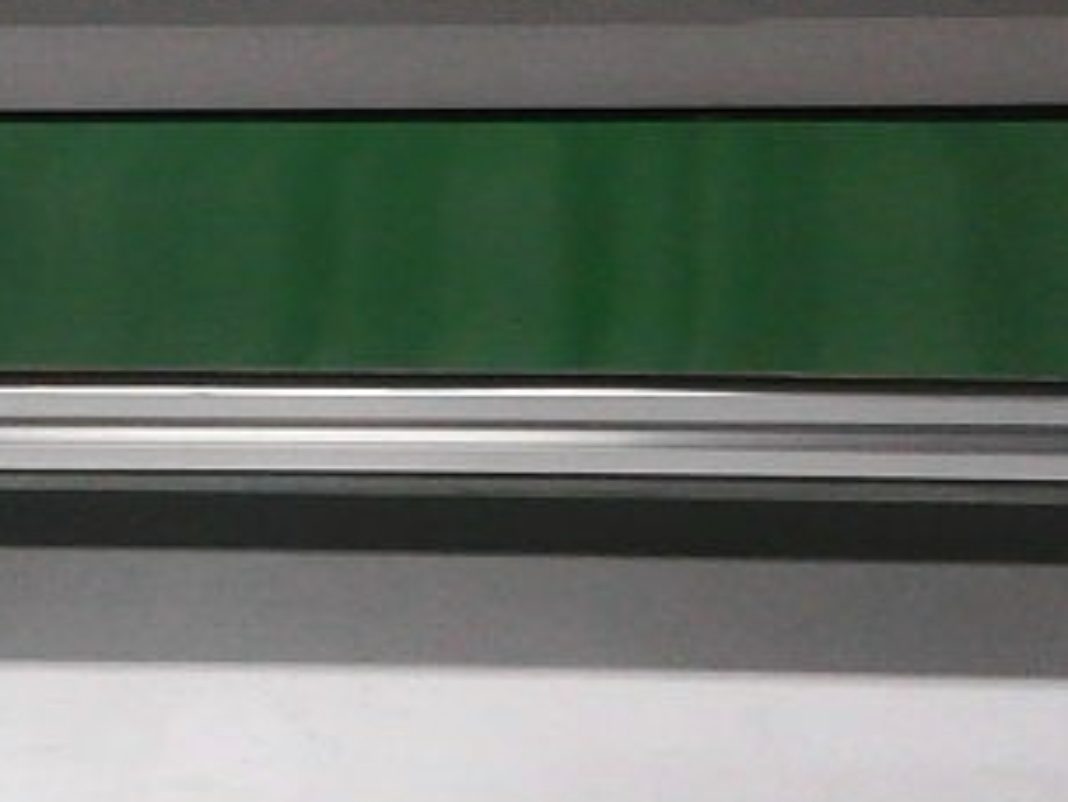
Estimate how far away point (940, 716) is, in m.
0.361
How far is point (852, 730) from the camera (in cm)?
35.7
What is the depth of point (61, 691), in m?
0.373
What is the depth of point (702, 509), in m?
0.432
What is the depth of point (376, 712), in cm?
36.5
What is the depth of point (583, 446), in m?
0.364
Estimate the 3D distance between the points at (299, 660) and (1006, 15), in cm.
42.6
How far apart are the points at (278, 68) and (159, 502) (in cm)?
29.1
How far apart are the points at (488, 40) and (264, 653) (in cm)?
35.7
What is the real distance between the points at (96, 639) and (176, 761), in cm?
4.8
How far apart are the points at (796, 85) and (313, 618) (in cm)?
37.0
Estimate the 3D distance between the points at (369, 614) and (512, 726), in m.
0.050
